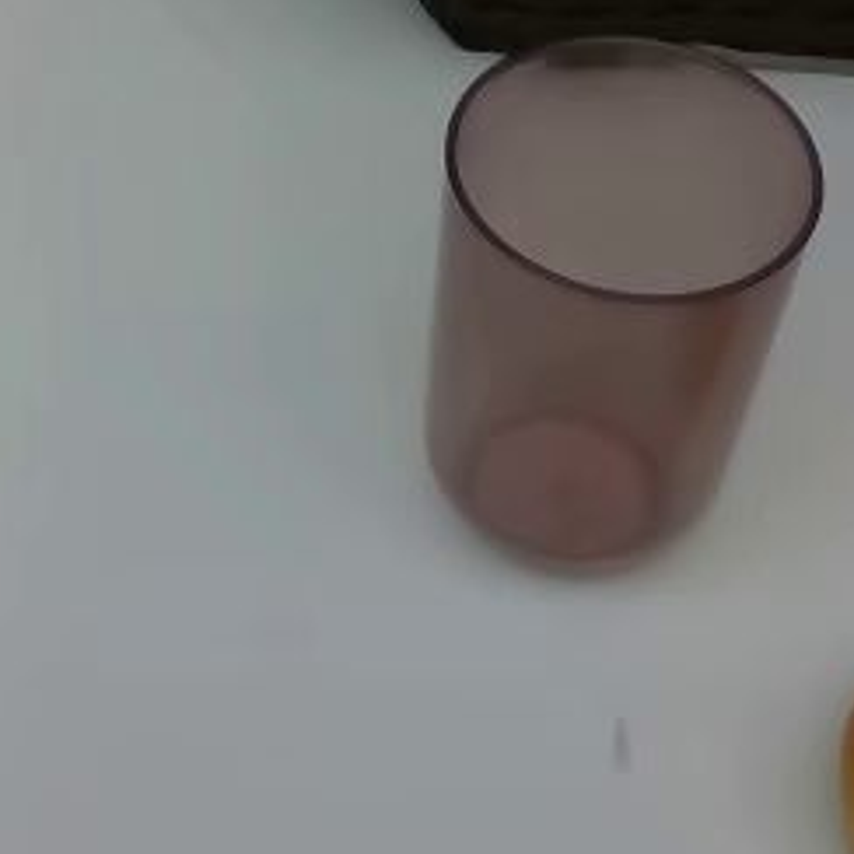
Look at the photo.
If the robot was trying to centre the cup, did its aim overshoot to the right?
no
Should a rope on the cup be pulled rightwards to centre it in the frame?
no
